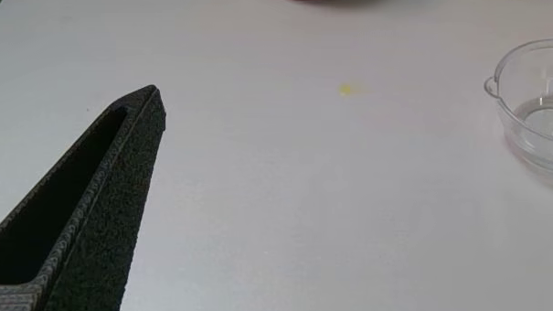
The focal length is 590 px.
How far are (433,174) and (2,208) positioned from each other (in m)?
0.259

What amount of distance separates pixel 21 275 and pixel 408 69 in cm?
35.9

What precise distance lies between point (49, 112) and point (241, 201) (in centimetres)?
16.1

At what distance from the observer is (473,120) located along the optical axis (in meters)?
0.373

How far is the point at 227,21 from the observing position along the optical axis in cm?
46.4

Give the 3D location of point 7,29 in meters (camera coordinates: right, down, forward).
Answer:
(-0.210, -0.100, 0.486)

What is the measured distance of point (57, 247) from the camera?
3.43 inches

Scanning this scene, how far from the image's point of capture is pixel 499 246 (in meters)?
0.313

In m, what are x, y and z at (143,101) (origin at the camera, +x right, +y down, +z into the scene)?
(-0.026, -0.011, 0.119)

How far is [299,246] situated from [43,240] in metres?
0.248

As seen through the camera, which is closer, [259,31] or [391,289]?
[391,289]

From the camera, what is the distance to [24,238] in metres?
0.089

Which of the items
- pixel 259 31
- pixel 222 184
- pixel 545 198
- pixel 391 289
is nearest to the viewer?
pixel 391 289

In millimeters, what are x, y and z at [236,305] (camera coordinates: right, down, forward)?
(-20, 77, 313)

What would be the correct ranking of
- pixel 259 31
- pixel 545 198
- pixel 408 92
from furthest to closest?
pixel 259 31 → pixel 408 92 → pixel 545 198

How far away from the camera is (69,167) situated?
0.333 ft

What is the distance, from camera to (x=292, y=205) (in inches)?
13.70

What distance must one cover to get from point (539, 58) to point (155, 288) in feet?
0.957

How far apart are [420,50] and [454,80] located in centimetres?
3.9

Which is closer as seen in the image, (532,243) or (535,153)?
(532,243)

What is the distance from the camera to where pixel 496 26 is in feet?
1.416

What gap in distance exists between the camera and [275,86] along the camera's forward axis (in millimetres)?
413

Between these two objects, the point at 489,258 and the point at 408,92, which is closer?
the point at 489,258
